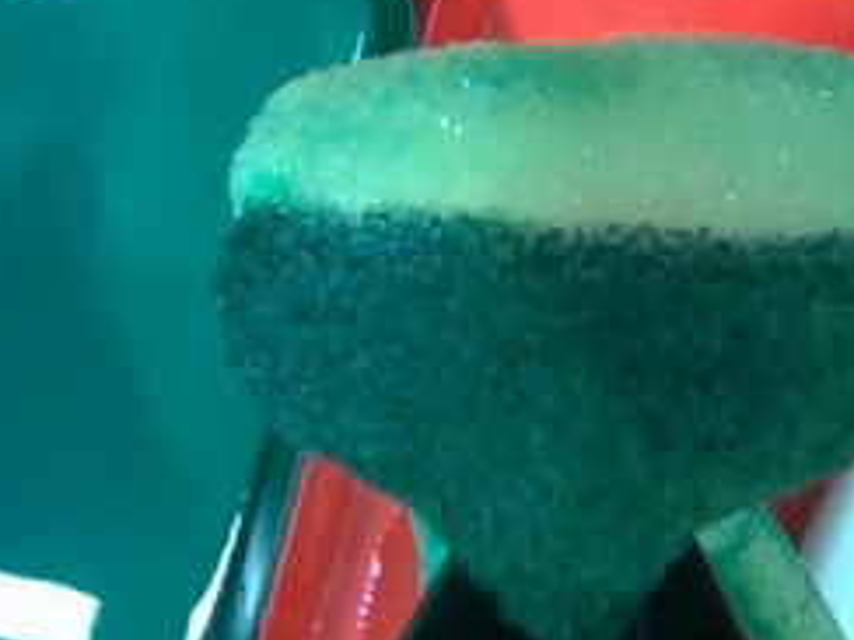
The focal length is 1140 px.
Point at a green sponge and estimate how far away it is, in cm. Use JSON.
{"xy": [607, 281], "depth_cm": 6.5}
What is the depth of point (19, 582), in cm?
21.9
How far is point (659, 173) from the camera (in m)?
0.07
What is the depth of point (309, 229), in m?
0.07
